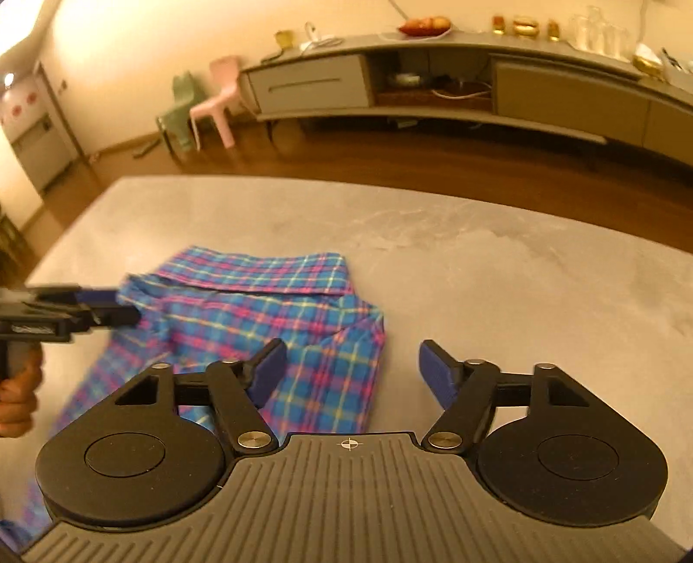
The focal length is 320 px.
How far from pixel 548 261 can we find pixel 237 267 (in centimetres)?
22.4

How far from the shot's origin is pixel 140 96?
6.796 ft

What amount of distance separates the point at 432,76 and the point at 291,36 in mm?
831

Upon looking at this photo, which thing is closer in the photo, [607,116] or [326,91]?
[607,116]

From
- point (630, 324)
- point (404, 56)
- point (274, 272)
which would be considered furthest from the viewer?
point (404, 56)

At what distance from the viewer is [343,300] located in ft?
0.65

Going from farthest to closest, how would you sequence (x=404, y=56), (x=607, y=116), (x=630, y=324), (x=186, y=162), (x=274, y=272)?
(x=186, y=162) → (x=404, y=56) → (x=607, y=116) → (x=274, y=272) → (x=630, y=324)

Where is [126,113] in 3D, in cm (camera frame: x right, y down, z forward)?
(-225.3, -168.6, 228.4)

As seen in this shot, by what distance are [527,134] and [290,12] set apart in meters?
1.37

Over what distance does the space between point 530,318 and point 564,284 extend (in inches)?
1.46

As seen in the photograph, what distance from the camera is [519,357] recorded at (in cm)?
15.0

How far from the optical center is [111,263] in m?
0.30

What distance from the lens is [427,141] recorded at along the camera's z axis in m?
1.29

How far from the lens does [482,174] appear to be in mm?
1080

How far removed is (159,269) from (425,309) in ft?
0.77

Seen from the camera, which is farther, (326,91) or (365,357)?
(326,91)

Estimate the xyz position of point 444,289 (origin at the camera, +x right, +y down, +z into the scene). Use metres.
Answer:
(0.054, 0.004, 0.188)

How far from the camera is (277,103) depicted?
1.37m

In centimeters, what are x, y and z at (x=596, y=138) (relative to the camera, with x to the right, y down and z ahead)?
(91.3, -54.6, 87.1)

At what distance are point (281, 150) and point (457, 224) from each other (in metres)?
1.53

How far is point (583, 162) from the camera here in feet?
3.28

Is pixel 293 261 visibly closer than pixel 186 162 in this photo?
Yes

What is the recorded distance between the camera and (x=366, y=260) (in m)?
0.22
